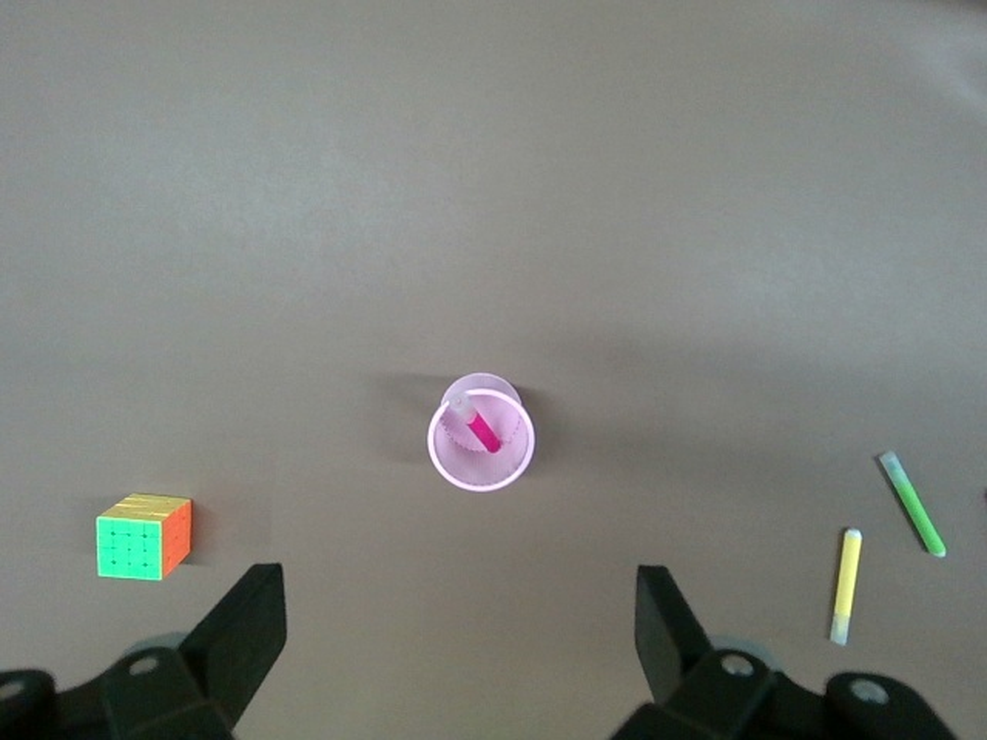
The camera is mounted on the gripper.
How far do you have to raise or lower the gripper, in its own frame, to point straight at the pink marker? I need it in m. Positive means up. 0.010
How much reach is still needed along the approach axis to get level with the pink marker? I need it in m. 0.327
